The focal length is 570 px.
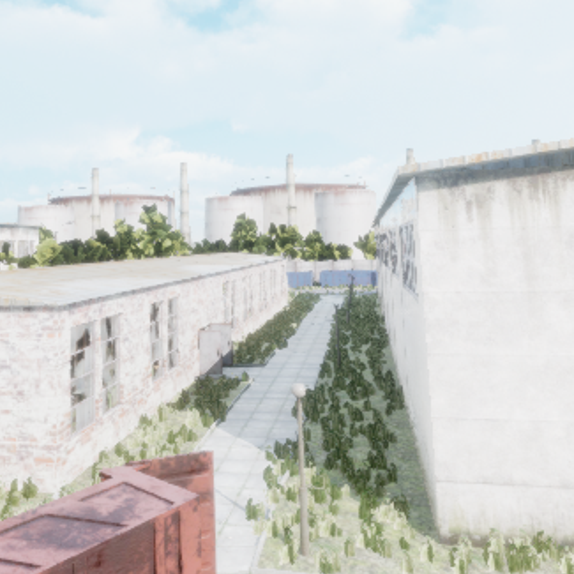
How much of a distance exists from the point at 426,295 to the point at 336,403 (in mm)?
11600

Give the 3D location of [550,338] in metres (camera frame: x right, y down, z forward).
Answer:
(5.56, 0.94, 13.00)

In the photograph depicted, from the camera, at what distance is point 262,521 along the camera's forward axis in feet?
45.9

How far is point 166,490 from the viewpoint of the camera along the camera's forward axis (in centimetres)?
841

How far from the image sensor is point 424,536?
14.0 meters

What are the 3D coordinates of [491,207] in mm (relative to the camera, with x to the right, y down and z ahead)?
(4526, -1865, 12885)

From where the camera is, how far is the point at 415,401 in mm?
17944

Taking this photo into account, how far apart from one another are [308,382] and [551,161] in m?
17.7

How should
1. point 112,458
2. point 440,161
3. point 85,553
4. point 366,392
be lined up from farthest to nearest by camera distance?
1. point 366,392
2. point 112,458
3. point 440,161
4. point 85,553

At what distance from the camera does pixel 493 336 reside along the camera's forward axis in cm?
1314

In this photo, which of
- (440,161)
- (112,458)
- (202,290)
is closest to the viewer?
(440,161)

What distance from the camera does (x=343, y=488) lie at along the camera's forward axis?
16.0 meters

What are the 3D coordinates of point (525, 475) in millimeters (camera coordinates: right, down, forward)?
(4936, 3778, 13317)

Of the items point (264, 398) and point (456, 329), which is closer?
point (456, 329)

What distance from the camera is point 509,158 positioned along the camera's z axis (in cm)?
1239

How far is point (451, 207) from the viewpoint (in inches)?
512

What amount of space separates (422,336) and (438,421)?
1857mm

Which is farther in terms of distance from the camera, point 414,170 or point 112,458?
point 112,458

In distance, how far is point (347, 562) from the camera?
13.0m

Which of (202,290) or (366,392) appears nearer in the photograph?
(366,392)

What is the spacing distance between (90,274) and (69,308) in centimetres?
831

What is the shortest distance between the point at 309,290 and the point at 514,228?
65.0 meters

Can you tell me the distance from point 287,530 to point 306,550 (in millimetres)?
617
